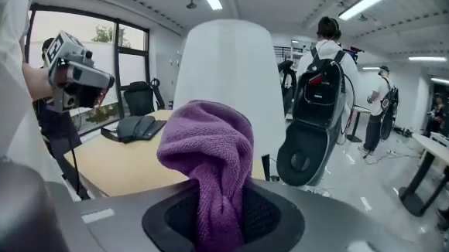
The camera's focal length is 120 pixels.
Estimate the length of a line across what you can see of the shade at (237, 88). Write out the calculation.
True size ≈ 14.2 cm
Edges: (177, 79), (281, 96)
Size in the image = √((281 - 177)² + (96 - 79)²) = 105 px
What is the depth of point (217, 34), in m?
0.121
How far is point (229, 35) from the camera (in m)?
0.120
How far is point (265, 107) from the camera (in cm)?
13.5
